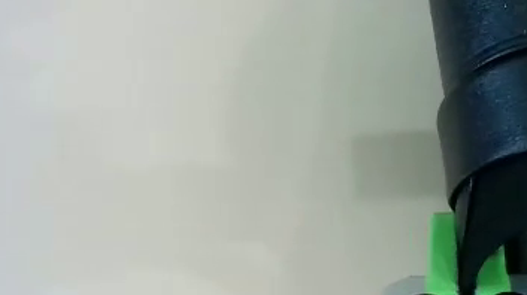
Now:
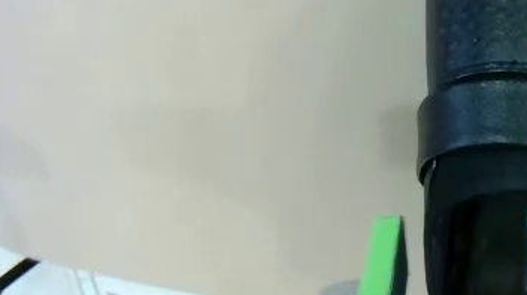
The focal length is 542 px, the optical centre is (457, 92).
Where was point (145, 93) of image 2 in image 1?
out of view
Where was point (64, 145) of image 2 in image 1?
out of view
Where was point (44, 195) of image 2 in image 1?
out of view
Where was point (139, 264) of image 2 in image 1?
out of view
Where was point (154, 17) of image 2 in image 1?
out of view
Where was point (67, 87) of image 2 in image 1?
out of view
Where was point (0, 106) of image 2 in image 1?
out of view
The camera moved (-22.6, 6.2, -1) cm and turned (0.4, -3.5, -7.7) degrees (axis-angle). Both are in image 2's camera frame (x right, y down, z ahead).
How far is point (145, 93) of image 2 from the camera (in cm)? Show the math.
Same point in image 1: out of view, so can't triangulate
Estimated depth ≈ 26.5 cm
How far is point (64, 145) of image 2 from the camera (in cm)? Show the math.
Same point in image 1: out of view, so can't triangulate
Estimated depth ≈ 28.2 cm
